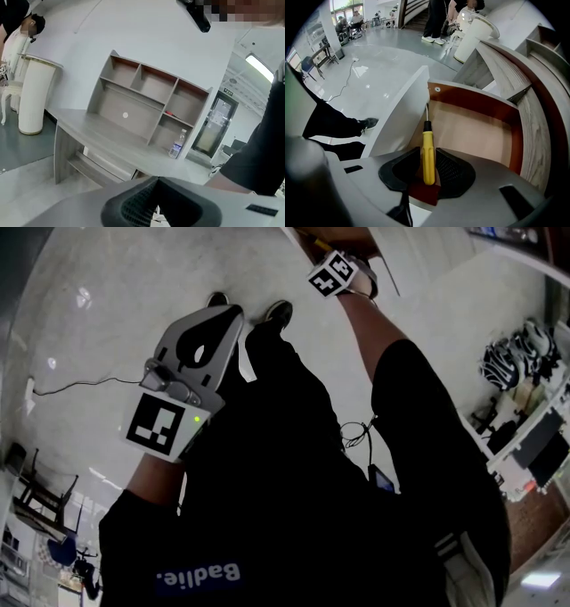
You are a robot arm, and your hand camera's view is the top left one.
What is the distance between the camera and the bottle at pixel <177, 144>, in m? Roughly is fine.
0.63 m

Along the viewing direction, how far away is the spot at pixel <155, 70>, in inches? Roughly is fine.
28 in

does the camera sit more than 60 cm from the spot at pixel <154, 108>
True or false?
true

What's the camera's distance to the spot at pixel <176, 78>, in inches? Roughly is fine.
27 in

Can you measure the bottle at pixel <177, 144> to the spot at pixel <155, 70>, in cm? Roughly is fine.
57 cm

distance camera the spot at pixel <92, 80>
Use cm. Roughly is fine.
98 cm

